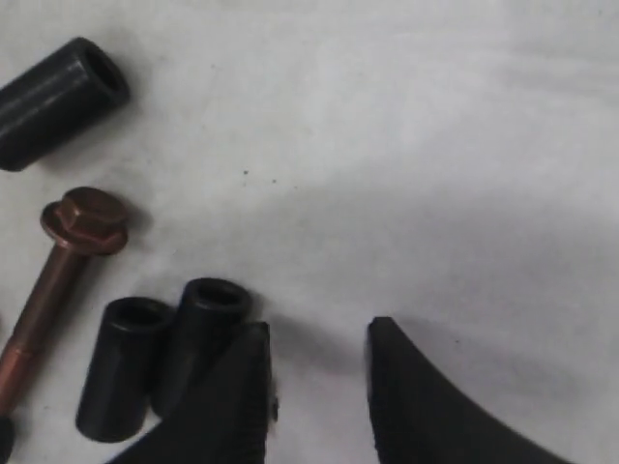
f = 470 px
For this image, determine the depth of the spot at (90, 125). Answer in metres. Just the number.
0.110
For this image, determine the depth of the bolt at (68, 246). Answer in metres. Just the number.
0.111
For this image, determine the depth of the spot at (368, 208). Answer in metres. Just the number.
0.117
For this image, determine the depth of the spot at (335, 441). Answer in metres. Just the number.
0.134
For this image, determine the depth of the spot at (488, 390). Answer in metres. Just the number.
0.127
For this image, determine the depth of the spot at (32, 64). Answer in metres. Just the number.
0.112
